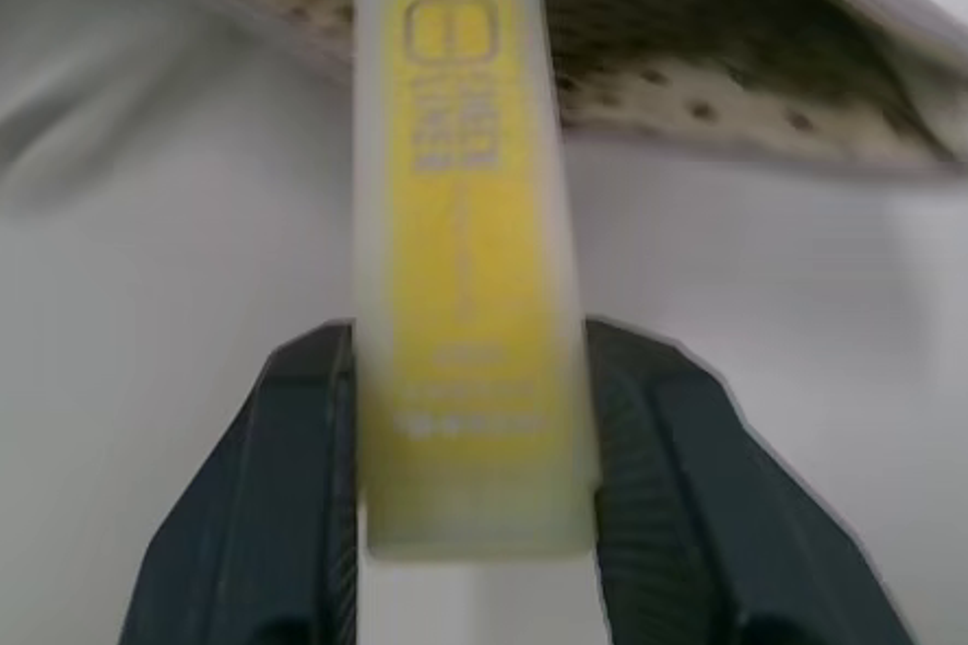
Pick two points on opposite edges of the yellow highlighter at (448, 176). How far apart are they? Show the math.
Actual size ≈ 2.3 cm
Endpoints: (357, 183), (562, 169)
Apparent size = sqrt((562 - 357)^2 + (183 - 169)^2) = 205 px
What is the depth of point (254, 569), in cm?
6.1
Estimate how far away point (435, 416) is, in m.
0.085
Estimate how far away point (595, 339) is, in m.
0.085
